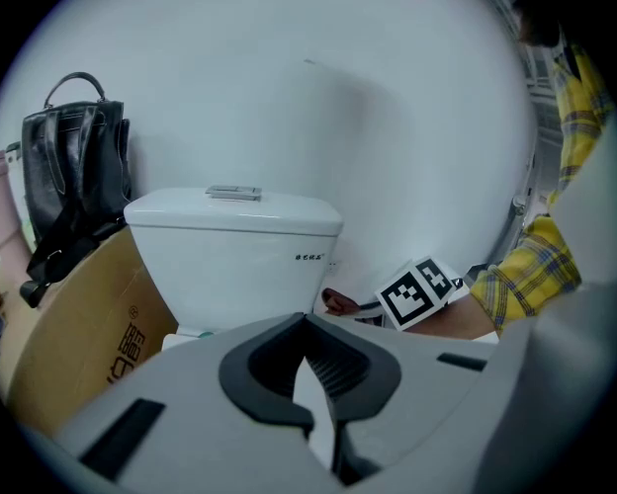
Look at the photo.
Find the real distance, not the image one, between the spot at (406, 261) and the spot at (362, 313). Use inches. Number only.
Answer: 21.9
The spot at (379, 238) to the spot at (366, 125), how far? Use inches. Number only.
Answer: 14.9
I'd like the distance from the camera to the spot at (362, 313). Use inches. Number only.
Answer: 9.3
